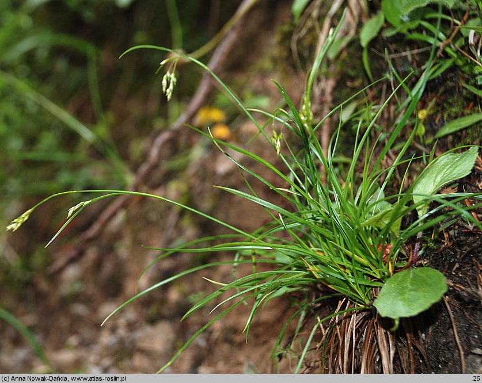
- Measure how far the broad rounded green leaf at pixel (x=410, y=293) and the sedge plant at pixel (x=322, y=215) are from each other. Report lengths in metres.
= 0.066
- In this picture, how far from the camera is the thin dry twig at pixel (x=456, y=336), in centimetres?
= 27.5
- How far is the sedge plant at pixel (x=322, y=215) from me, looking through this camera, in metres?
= 0.293
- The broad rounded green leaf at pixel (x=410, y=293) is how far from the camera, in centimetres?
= 26.4
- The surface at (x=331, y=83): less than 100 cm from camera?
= Yep.
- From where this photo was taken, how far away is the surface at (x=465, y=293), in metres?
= 0.279
